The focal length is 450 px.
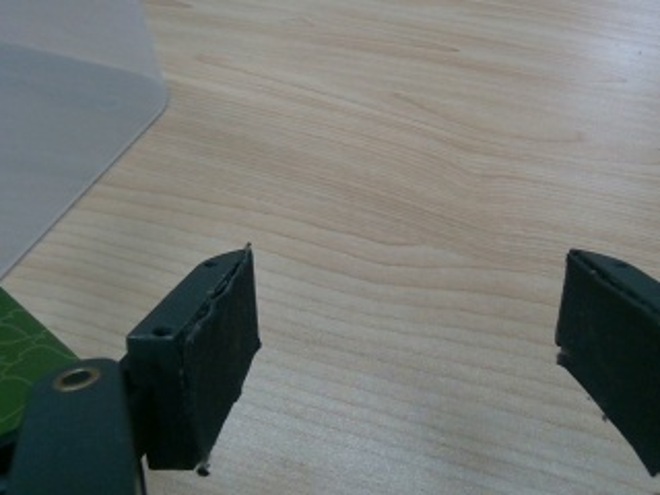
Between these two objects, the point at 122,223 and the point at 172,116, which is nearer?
the point at 122,223

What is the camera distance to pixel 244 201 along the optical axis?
19.3cm

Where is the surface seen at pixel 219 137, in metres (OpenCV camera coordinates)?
(-0.052, -0.053, 0.219)

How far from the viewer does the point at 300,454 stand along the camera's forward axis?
0.131 metres

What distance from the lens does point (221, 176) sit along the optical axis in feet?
0.664

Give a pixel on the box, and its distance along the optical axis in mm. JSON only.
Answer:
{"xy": [38, 124], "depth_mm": 170}

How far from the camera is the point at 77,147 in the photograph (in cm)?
18.9

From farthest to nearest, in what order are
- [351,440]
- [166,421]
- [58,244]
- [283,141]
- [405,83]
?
[405,83], [283,141], [58,244], [351,440], [166,421]

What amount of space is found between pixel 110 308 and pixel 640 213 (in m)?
0.214

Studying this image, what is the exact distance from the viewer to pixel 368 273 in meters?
0.168

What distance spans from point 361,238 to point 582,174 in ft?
0.359

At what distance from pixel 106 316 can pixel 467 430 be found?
12.6 cm

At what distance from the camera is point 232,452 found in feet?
0.434

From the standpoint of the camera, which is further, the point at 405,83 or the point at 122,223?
the point at 405,83

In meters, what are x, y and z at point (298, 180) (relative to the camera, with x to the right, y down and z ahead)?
(-0.014, -0.029, 0.199)

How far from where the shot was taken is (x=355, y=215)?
186mm

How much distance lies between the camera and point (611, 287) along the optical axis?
0.251 ft

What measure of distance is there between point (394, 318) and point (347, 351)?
0.021 m
